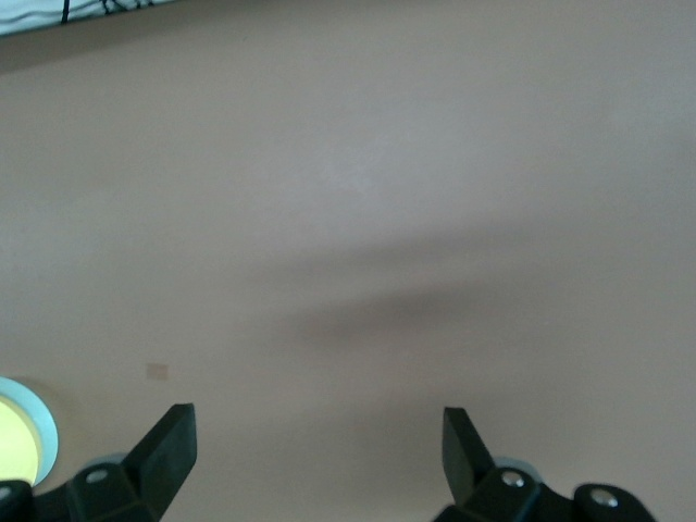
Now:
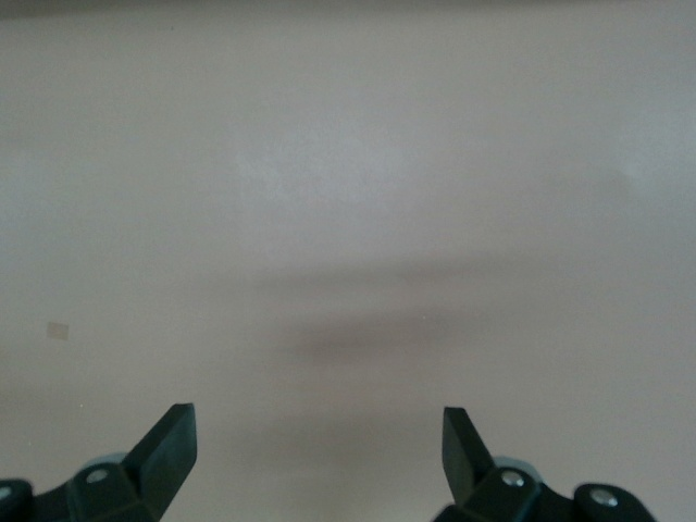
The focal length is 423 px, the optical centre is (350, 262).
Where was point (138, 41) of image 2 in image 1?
[210, 60]
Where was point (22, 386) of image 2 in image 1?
[129, 430]
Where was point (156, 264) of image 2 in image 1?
[251, 293]
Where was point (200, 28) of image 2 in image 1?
[274, 36]
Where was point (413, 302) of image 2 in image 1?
[533, 307]
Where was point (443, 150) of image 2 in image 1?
[553, 136]
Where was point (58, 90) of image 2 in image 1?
[134, 123]
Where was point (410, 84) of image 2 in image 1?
[510, 66]
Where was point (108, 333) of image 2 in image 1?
[208, 369]
